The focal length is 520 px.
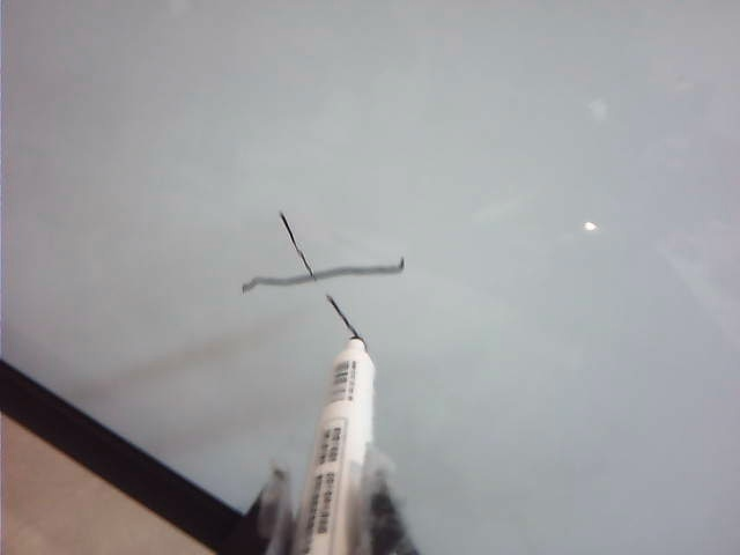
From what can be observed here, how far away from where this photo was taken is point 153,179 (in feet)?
1.186

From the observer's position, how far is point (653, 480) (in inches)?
11.26

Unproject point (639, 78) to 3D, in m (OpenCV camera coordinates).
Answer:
(0.128, -0.097, 0.258)

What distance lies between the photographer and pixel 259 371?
361 millimetres

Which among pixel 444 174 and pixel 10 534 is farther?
pixel 10 534

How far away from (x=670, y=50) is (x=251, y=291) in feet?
0.890

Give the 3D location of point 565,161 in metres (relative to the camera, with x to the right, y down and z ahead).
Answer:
(0.098, -0.059, 0.274)

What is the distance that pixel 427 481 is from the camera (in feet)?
1.089

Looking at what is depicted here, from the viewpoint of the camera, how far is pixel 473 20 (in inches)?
11.07

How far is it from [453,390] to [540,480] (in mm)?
72

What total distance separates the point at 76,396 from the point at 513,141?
38.6 cm

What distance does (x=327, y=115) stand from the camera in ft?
1.032

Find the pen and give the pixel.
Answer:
[338,444]

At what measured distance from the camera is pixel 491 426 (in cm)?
30.8

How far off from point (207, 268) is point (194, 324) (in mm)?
43

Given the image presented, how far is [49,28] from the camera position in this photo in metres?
0.373
